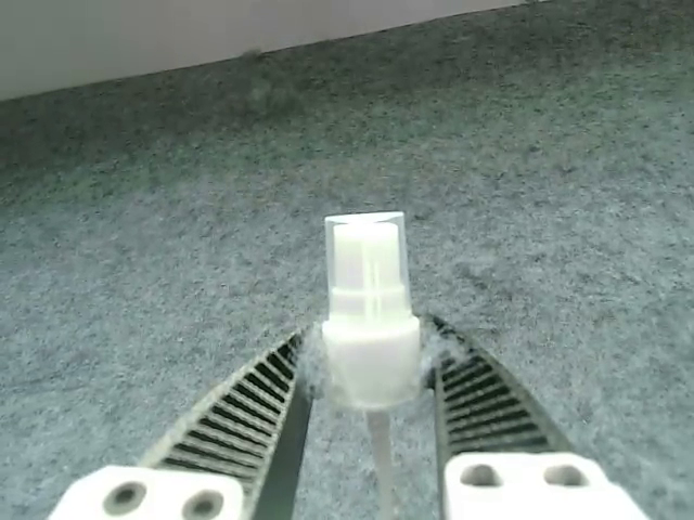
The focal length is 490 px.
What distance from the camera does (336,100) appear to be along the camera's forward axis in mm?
374

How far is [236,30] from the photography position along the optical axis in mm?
420

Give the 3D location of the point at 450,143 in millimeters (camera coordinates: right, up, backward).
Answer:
(69, 78, -327)

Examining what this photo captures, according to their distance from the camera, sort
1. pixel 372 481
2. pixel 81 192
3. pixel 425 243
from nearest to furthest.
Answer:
pixel 372 481 → pixel 425 243 → pixel 81 192

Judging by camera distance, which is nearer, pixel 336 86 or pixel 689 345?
pixel 689 345

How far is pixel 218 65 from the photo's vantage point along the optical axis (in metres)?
0.429

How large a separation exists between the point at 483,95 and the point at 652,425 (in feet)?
0.798

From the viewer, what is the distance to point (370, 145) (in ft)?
1.099

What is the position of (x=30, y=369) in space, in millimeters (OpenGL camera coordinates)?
(-164, -57, -254)

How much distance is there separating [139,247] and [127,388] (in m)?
0.095

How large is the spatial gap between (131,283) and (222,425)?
21.6 cm

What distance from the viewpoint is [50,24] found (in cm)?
39.9

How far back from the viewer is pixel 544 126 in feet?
1.070

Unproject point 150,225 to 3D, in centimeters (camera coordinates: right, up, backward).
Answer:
(-12.5, 2.2, -31.2)

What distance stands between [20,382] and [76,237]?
0.100 metres

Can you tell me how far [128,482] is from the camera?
7.6cm

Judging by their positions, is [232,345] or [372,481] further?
[232,345]

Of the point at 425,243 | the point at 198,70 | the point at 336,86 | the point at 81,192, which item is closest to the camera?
the point at 425,243

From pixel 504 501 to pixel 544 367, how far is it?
0.165 metres

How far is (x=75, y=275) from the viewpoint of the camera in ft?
0.961

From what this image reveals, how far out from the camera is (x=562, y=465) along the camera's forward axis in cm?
7.9

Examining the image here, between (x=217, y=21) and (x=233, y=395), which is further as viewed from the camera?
(x=217, y=21)

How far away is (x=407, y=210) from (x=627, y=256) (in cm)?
11.9
